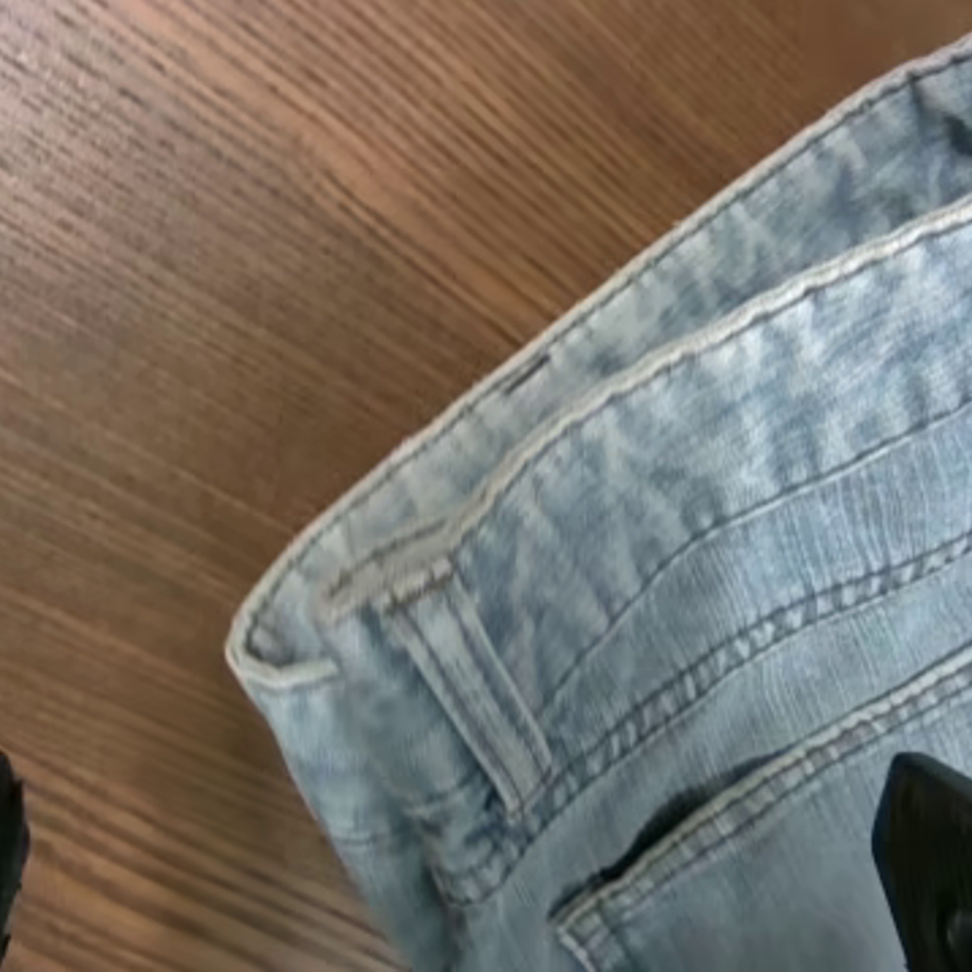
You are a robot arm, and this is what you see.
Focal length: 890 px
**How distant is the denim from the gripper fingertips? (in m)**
0.129 meters in a straight line.

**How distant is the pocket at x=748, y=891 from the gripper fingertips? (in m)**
0.136 meters in a straight line.

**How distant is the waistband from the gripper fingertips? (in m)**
0.158 meters in a straight line.

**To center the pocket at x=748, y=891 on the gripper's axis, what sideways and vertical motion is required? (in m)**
You'd move 0.066 meters to the right and 0.098 meters down.

